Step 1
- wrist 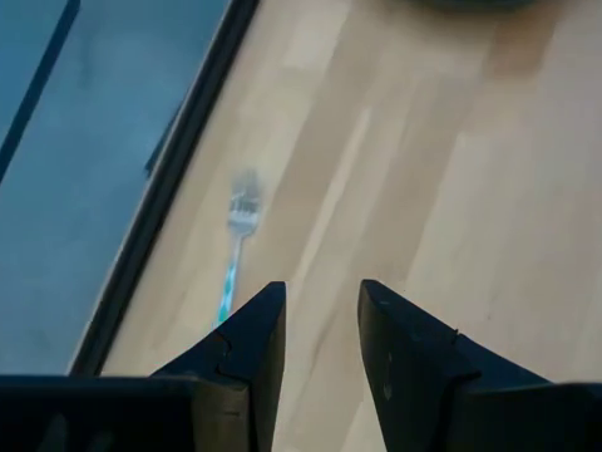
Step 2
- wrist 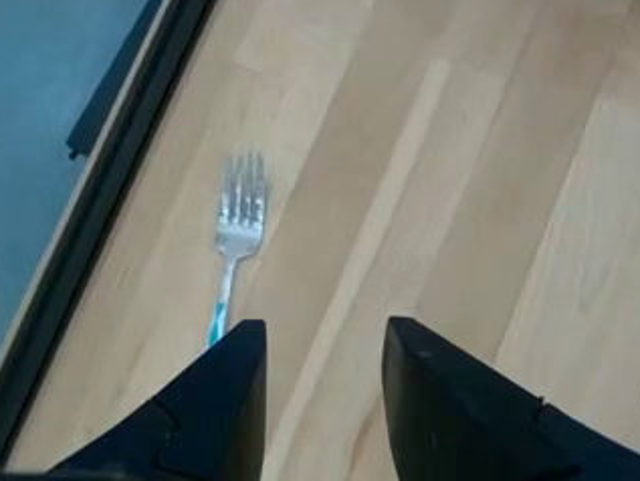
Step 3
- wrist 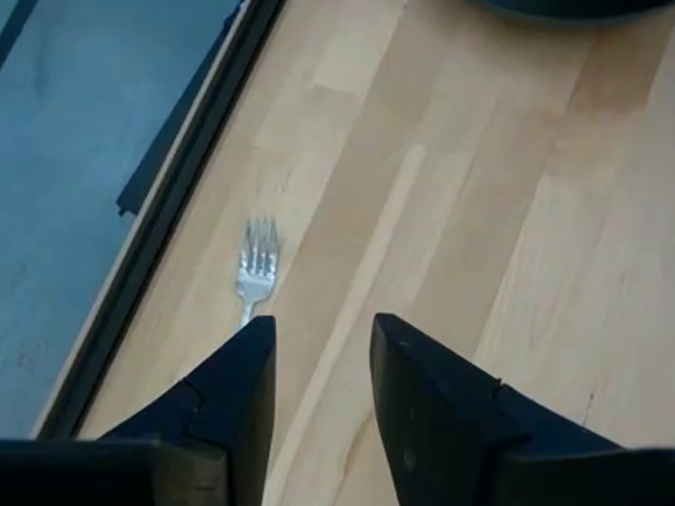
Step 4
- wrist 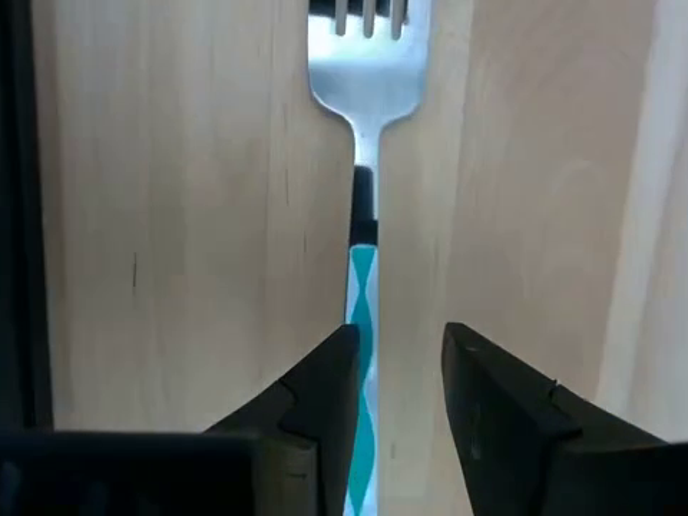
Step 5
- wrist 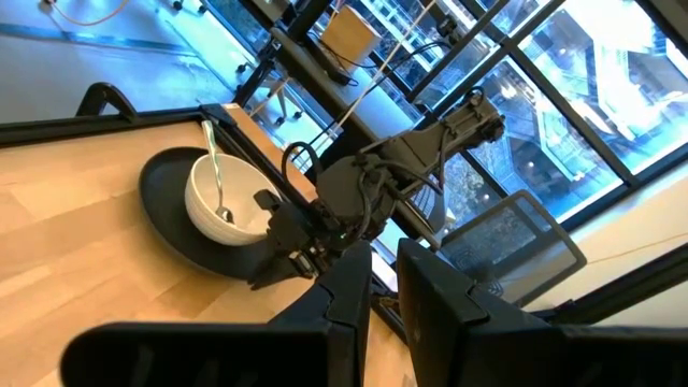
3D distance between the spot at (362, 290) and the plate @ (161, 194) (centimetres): 50.1
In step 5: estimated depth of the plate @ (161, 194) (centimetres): 49.3
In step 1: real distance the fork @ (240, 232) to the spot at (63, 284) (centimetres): 119.9
